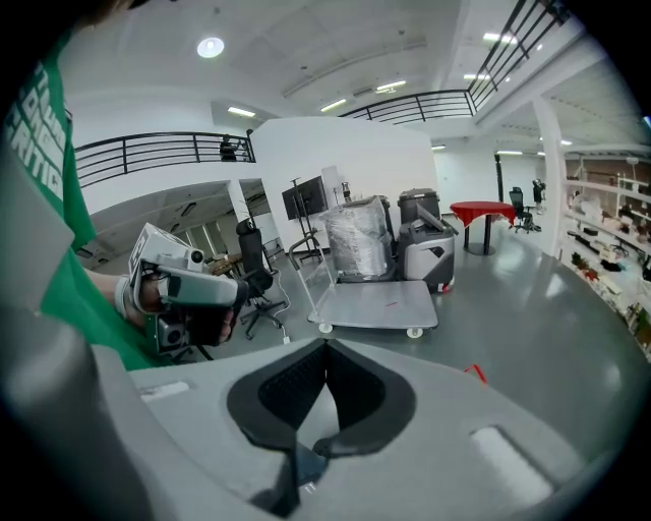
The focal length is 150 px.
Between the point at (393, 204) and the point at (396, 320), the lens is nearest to the point at (396, 320).
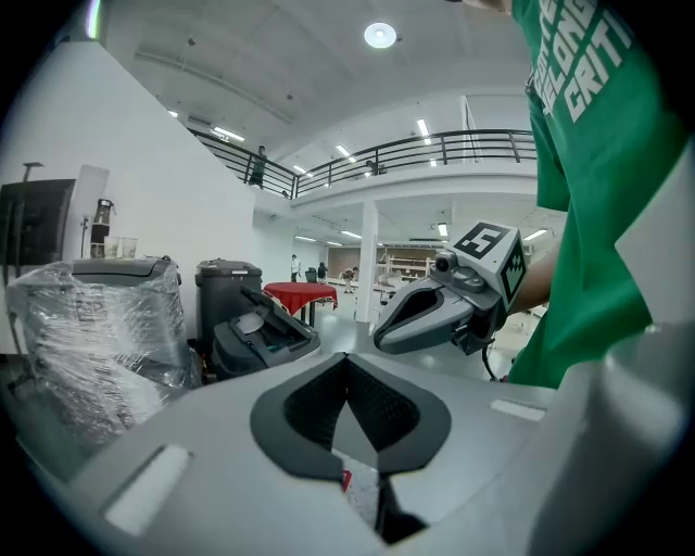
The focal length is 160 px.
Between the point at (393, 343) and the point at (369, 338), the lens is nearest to the point at (393, 343).
